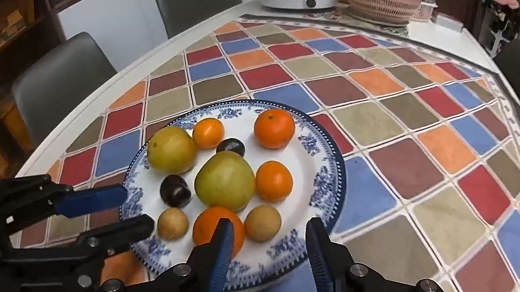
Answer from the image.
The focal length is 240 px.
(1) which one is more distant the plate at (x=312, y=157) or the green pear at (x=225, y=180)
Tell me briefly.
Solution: The plate is further.
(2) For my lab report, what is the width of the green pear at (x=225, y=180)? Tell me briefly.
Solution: Roughly 1.7 inches.
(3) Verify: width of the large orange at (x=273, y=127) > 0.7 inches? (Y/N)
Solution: Y
